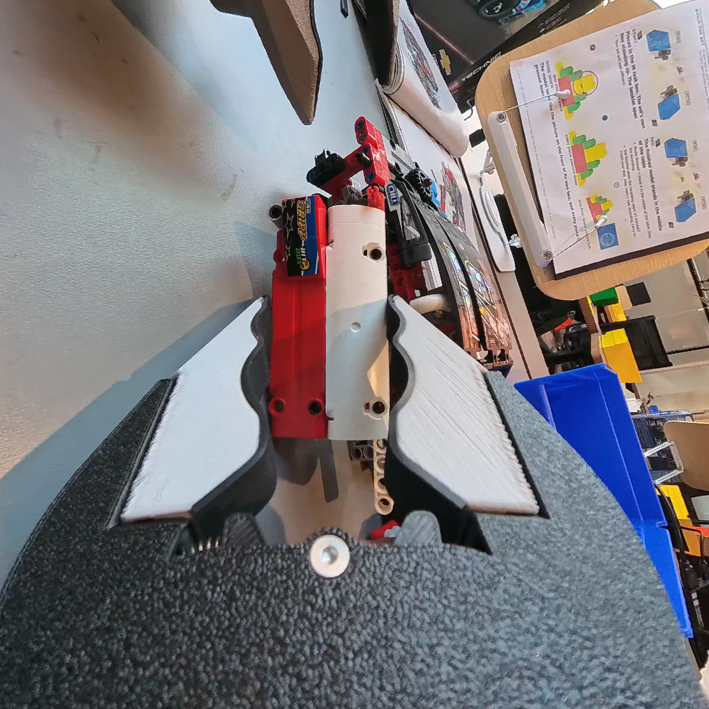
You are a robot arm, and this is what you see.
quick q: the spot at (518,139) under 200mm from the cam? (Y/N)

N

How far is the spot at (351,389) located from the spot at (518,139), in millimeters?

491mm

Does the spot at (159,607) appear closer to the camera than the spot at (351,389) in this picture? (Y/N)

Y

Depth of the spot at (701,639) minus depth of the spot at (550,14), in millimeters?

80mm

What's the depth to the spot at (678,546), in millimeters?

1715mm

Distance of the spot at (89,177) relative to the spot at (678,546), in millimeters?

2409mm

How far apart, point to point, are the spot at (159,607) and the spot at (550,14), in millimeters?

700mm

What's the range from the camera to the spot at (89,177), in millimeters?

107mm

